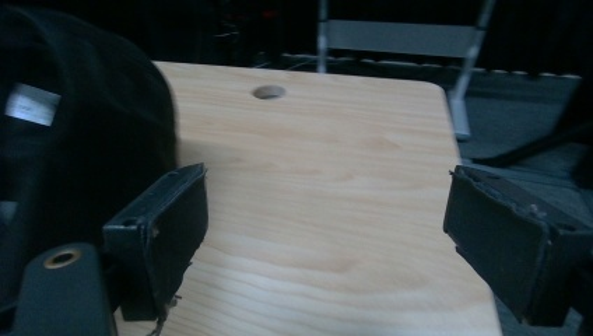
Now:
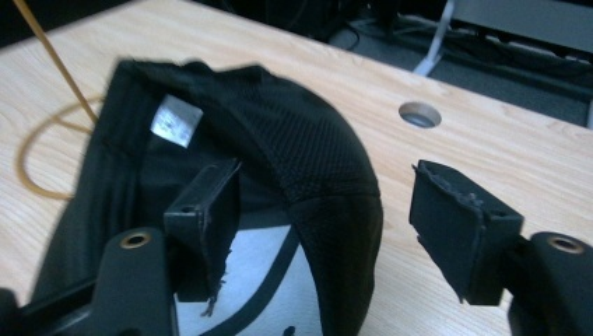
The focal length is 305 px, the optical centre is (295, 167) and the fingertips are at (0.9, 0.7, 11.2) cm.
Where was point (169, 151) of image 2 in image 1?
[32, 130]
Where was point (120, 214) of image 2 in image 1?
out of view
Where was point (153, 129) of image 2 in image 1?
[10, 113]
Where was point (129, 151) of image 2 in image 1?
out of view
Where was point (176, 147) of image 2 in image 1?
[38, 126]
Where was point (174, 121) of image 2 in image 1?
[33, 105]
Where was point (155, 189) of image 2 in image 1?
[16, 161]
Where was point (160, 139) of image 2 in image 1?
[20, 120]
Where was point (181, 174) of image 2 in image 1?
[37, 147]
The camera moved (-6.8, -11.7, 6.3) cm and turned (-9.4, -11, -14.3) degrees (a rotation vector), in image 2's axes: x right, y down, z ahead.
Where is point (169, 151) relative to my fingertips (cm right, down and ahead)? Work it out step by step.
Same point in image 1: (32, 130)
Lens distortion: small
Corrected for the turn = (32, 130) rotated by (9.4, 11, 14.3) degrees = (132, 34)
Shift in y = 34 - 151 = -117 px
Pixels from centre = 34 - 167 = -133 px
Depth = (focal length · move down - pixels from centre · move ahead) / shift = (305 · (-11.7) - (-133) · 6.3) / (-117) = (-3568.5 - (-837.9)) / (-117) = -2730.6 / (-117) = 23.3 cm
Right of the camera = (x - centre x) · depth / focal length = (169 - 295) · 23.3 / 305 = -9.6 cm
Down from the camera = (y - centre y) · depth / focal length = (151 - 167) · 23.3 / 305 = -1.2 cm
Offset = (right, down, depth) - fingertips = (-9.6, -1.2, 23.3) - (0.9, 0.7, 11.2) = (-10.5, -1.9, 12.1) cm
Between the fingers? no
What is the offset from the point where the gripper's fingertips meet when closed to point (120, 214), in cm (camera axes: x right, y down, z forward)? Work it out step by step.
Same point in image 1: out of view, so can't triangulate
Estimated depth ≈ 20.0 cm
Right of the camera = (x - centre x) · depth / focal length = (120 - 295) · 20.0 / 305 = -11.5 cm
Down from the camera = (y - centre y) · depth / focal length = (214 - 167) · 20.0 / 305 = 3.1 cm
Offset = (right, down, depth) - fingertips = (-11.5, 3.1, 20.0) - (0.9, 0.7, 11.2) = (-12.4, 2.4, 8.8) cm
Between the fingers? no
